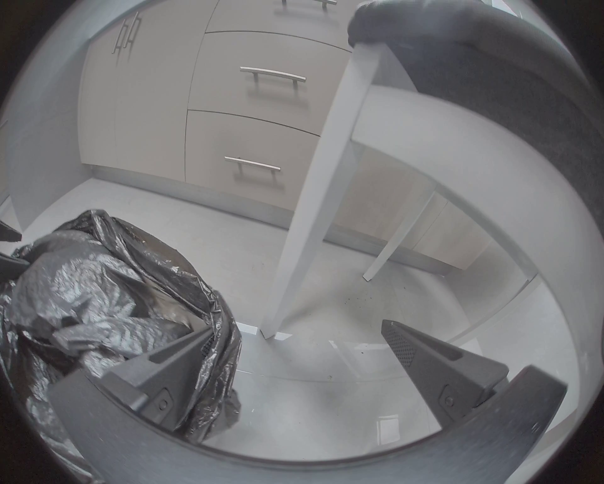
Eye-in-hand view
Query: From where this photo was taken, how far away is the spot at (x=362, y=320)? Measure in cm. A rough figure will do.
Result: About 40 centimeters.
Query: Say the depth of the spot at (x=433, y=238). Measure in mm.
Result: About 511 millimeters.
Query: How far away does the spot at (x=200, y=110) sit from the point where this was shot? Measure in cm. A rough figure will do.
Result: About 31 centimeters.
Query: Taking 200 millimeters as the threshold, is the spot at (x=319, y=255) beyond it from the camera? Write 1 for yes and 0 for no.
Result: 1
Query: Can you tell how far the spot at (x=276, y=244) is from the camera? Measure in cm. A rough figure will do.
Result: About 52 centimeters.
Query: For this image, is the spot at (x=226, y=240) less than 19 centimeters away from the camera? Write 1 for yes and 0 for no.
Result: 0
